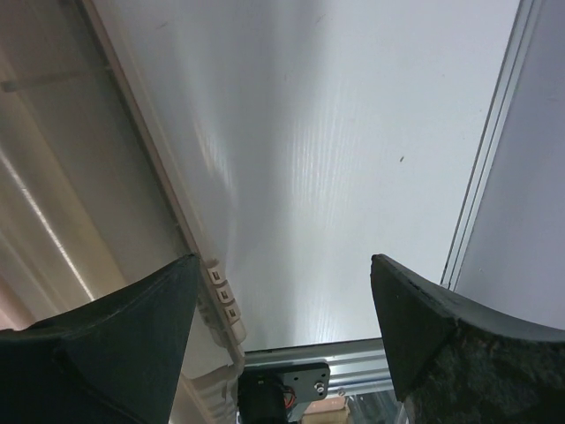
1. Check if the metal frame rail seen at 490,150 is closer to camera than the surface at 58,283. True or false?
False
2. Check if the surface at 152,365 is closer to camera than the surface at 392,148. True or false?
True
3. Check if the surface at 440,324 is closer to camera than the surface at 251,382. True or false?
True
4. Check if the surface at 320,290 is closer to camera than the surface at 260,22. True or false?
False
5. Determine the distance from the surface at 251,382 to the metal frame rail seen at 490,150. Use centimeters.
43.5 centimeters
